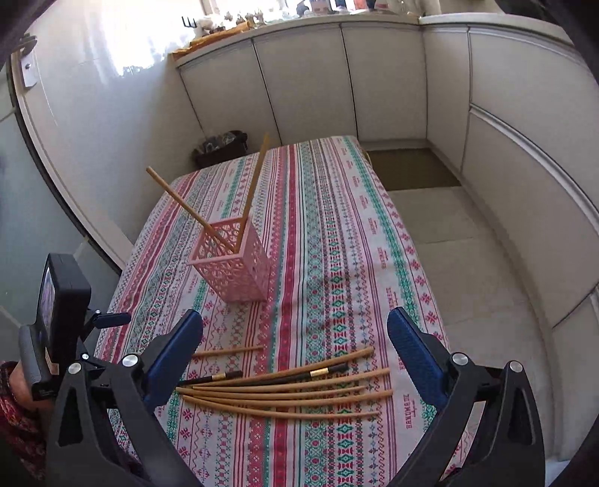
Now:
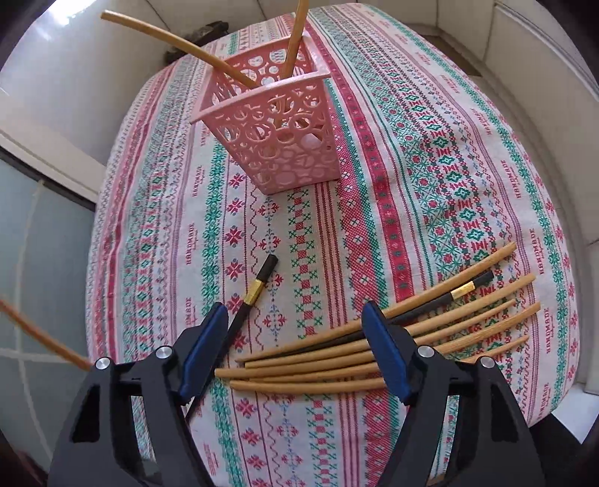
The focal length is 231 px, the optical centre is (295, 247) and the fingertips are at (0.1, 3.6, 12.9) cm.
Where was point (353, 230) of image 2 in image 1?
[264, 330]
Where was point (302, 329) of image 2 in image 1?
[226, 375]
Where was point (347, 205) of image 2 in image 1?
[264, 316]
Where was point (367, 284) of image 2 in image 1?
[263, 359]
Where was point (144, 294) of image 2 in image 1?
[146, 340]
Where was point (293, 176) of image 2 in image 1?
[239, 296]
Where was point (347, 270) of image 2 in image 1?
[255, 350]
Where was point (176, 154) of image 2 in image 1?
[183, 261]
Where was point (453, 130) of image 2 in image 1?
[349, 270]
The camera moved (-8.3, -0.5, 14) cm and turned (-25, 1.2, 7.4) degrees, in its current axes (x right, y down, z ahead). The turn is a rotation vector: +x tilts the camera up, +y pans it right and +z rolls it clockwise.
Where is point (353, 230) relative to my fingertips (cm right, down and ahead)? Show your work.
Match in image 1: (264, 330)
Lens distortion: small
Without the rotation = (264, 330) rotated by (25, -1.2, -7.4) degrees = (265, 230)
Shift in x = 265 - 353 = -88 px
Pixels from centre = 265 - 295 = -30 px
Depth = (focal length * move right - pixels from centre * move ahead) / shift = (231 * (-8.3) - (-30) * 14) / (-88) = (-1917.3 - (-420)) / (-88) = -1497.3 / (-88) = 17.0 cm
Right of the camera = (x - centre x) * depth / focal length = (353 - 295) * 17.0 / 231 = 4.3 cm
Down from the camera = (y - centre y) * depth / focal length = (230 - 247) * 17.0 / 231 = -1.3 cm
Offset = (right, down, depth) - fingertips = (4.3, -1.3, 17.0) - (0.1, 3.6, 12.9) = (4.2, -4.9, 4.1) cm
Between the fingers? no
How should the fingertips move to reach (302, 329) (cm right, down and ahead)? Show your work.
Match in image 1: (226, 375)
Lens distortion: too large to triangulate
Depth ≈ 15.4 cm
Right of the camera = (x - centre x) * depth / focal length = (302 - 295) * 15.4 / 231 = 0.5 cm
Down from the camera = (y - centre y) * depth / focal length = (329 - 247) * 15.4 / 231 = 5.5 cm
Offset = (right, down, depth) - fingertips = (0.5, 5.5, 15.4) - (0.1, 3.6, 12.9) = (0.4, 1.9, 2.5) cm
Between the fingers? no
